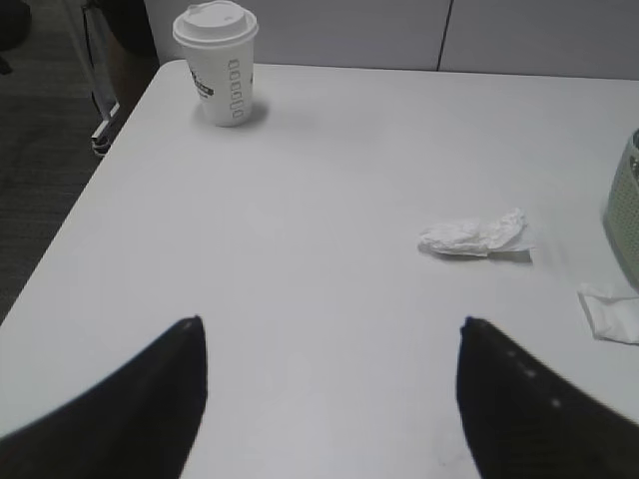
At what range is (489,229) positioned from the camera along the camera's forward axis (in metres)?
0.472

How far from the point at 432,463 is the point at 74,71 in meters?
2.068

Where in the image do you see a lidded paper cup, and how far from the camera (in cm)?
(217, 62), 51.3 cm

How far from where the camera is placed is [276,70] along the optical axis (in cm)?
69.3

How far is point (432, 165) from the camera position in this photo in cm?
55.9

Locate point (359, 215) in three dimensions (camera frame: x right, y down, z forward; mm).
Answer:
(38, -11, 498)

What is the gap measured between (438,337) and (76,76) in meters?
1.957

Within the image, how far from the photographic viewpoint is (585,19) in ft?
2.054

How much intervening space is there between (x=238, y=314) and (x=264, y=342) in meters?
0.035

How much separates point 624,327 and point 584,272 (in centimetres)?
6.4

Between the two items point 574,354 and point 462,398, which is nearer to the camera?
point 462,398

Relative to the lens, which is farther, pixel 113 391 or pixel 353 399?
pixel 353 399

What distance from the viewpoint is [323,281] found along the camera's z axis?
1.435ft

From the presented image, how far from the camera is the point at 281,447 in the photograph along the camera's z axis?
13.31 inches

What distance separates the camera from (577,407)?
7.9cm

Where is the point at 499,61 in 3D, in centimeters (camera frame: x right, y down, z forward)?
(24.2, -22.5, 67.4)

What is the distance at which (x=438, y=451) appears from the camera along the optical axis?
339mm

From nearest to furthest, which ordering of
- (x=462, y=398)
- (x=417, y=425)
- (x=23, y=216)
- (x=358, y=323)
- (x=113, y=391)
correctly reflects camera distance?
(x=113, y=391) < (x=462, y=398) < (x=417, y=425) < (x=358, y=323) < (x=23, y=216)
